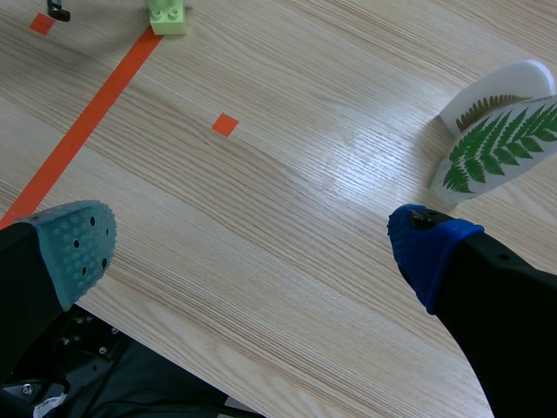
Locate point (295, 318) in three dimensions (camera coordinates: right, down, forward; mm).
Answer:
(10, 99, 304)

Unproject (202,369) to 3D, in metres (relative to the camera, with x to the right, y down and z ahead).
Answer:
(-0.070, 0.140, 0.292)

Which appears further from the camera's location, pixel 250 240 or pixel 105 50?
pixel 105 50

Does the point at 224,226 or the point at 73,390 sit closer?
the point at 224,226

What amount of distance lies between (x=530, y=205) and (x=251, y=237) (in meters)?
0.279

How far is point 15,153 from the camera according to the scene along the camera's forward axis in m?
0.320

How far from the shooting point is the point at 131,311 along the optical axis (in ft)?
0.979

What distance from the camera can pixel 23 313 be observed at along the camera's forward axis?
0.255ft

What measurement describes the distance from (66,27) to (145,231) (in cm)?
23.5

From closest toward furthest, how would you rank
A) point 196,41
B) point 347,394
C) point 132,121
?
1. point 347,394
2. point 132,121
3. point 196,41

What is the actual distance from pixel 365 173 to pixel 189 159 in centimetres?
17.1

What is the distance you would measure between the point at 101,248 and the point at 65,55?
13.29 inches

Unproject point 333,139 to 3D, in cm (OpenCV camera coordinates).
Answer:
(5.0, -6.7, 34.0)

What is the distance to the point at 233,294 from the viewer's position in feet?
1.001

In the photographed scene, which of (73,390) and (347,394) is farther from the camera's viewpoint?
(73,390)

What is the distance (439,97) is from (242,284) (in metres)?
0.276

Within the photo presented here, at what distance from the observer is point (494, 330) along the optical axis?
7.4 cm

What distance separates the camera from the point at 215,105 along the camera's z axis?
0.341 m

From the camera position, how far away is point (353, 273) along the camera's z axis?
31.4cm

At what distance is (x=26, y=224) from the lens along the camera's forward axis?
83 mm

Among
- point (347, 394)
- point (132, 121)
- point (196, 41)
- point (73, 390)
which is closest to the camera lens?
point (347, 394)

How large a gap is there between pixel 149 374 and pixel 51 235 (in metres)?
0.485

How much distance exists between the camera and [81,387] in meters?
0.470
